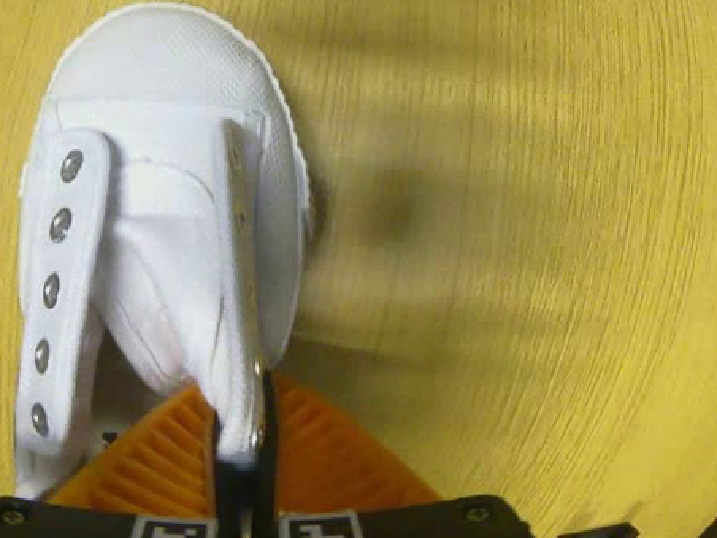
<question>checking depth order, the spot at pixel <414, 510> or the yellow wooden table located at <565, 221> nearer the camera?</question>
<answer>spot at pixel <414, 510></answer>
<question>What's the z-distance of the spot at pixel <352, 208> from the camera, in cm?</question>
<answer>20.5</answer>
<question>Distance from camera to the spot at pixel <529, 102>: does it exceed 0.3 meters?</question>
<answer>No</answer>
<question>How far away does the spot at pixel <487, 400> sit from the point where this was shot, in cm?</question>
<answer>22.2</answer>
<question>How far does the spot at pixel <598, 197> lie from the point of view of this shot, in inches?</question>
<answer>8.3</answer>
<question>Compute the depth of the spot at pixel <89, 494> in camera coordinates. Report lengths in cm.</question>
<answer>8.4</answer>
